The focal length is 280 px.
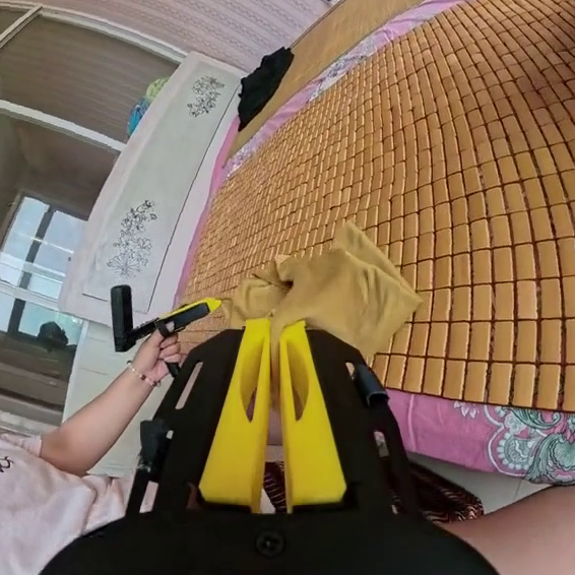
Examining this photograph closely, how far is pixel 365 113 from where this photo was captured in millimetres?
537

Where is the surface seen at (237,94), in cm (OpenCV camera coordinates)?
(-31.7, -130.6, 168.5)

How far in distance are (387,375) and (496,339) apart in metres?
0.13

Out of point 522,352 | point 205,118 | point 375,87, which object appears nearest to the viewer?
point 522,352

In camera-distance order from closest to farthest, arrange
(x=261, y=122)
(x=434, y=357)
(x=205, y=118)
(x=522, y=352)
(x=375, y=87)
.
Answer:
(x=522, y=352) < (x=434, y=357) < (x=375, y=87) < (x=261, y=122) < (x=205, y=118)

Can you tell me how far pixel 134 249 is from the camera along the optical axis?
1.34 meters

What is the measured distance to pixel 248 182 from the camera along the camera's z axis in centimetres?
99.6

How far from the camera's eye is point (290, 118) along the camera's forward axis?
89.7 cm

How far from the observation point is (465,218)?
0.956ft

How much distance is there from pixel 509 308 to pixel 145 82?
8.069 ft

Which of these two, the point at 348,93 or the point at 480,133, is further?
the point at 348,93

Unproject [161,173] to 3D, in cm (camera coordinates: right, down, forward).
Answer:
(-70.3, -66.2, 146.3)

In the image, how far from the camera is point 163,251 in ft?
4.58

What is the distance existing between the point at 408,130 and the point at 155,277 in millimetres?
1301

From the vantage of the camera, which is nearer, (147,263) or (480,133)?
(480,133)

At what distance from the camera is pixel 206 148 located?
1.58 m

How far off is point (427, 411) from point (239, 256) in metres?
0.65

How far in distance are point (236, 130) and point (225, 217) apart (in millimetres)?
854

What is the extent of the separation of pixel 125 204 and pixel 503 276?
1.62 meters

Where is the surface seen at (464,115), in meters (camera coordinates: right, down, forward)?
(0.255, -0.252, 0.329)

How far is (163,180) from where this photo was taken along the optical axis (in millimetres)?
1463

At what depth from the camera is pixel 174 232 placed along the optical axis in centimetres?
143.8

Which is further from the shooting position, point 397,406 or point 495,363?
point 397,406
